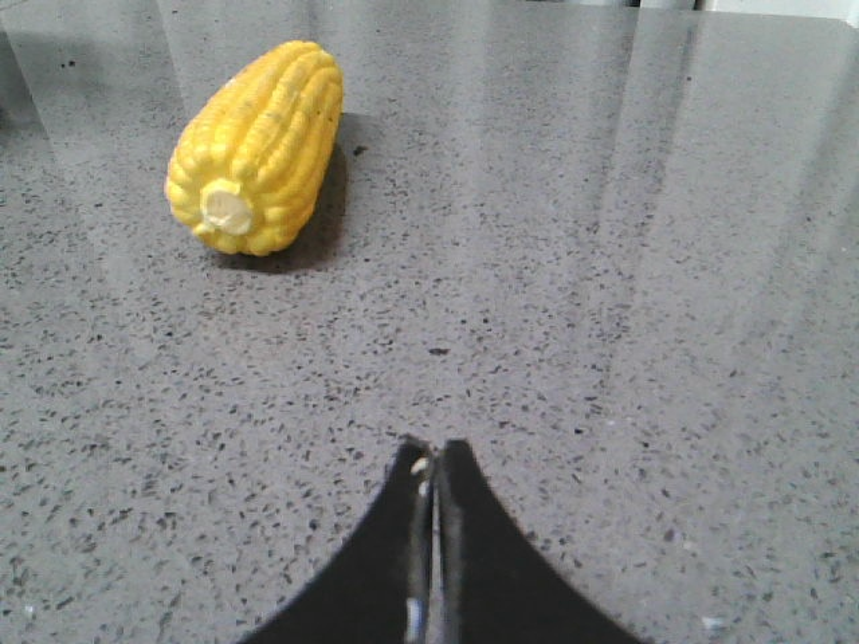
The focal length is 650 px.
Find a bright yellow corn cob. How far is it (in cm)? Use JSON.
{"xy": [258, 146], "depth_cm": 21.9}
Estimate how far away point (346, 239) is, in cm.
26.1
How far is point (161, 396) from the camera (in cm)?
18.9
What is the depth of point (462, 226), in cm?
27.3
